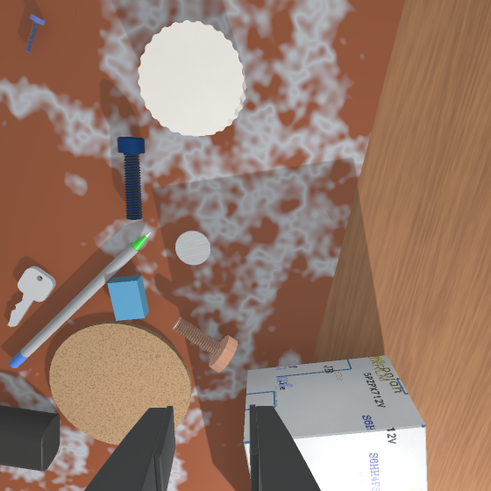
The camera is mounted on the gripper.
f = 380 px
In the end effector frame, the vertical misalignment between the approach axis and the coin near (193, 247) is 30 millimetres up.
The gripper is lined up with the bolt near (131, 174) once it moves 53 millimetres to the left and 78 millimetres up.
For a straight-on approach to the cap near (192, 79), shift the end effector 13 millimetres to the left and 126 millimetres up.
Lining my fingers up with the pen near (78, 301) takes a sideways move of 98 millimetres to the left.
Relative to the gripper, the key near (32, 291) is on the left.
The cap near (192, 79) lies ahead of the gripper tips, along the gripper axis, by 94 millimetres.
